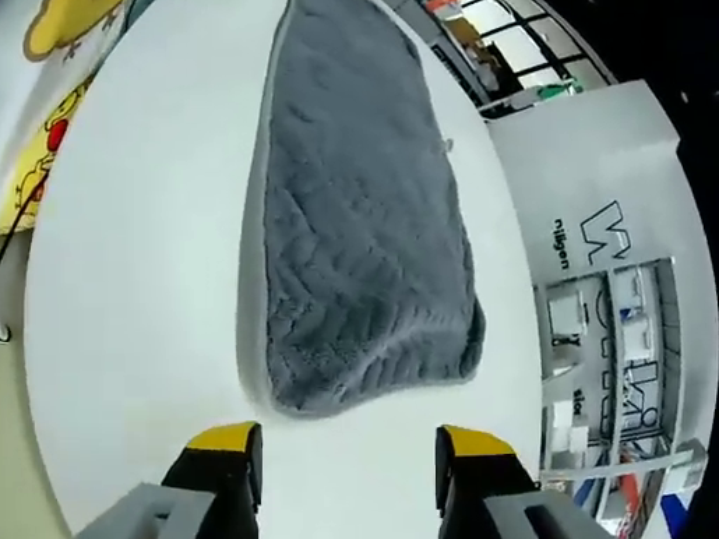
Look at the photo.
How long would a straight line from the grey towel seen at (362, 222) to the white tabletop seen at (137, 279) be? A rough figure will do.
Answer:
15 centimetres
How long would a straight line from point (369, 43) to point (434, 212) be? A rough figure will do.
Answer:
27 centimetres
How long would a straight line from point (524, 159) to point (246, 186) be? A rough figure will do.
Answer:
288 centimetres
How long would a straight line from point (272, 161) to point (383, 307) be? A rough figure will do.
Answer:
12 centimetres
Which object has the greater depth, the white tabletop seen at (137, 279) or the grey towel seen at (362, 222)?
Answer:
the grey towel
What's the range from the camera to point (369, 43)? A rough figure will do.
Answer:
33 centimetres
How much more distant than point (434, 212) is point (524, 159)? A rough figure will do.
Answer:
200 centimetres
